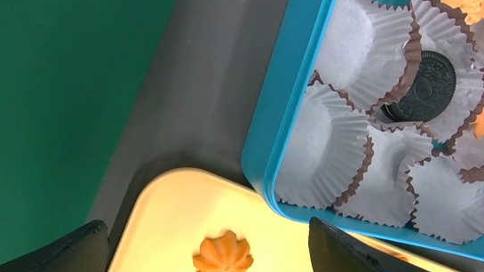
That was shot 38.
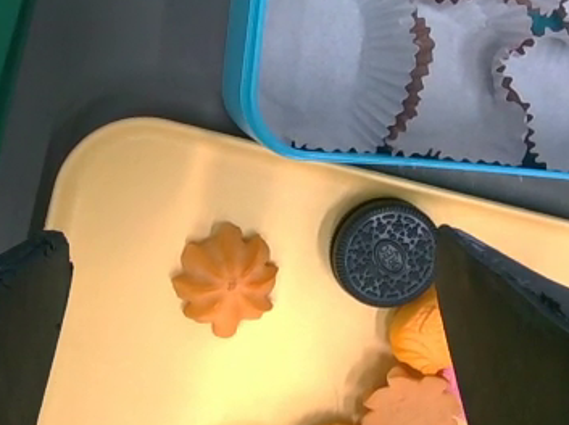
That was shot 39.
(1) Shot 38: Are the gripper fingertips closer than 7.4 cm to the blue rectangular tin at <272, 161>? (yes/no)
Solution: yes
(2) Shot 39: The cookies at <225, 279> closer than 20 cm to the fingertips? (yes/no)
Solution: yes
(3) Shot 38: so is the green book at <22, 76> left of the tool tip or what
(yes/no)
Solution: yes
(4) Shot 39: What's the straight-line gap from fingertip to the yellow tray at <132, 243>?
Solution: about 11.5 cm
